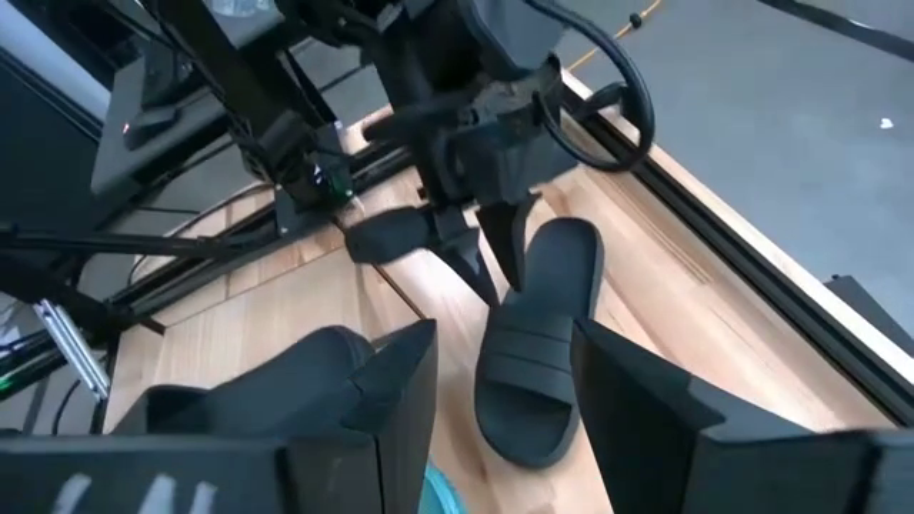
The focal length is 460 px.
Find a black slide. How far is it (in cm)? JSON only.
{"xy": [524, 400], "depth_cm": 39.0}
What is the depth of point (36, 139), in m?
2.378
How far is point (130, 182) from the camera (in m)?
0.908
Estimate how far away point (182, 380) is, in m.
0.370
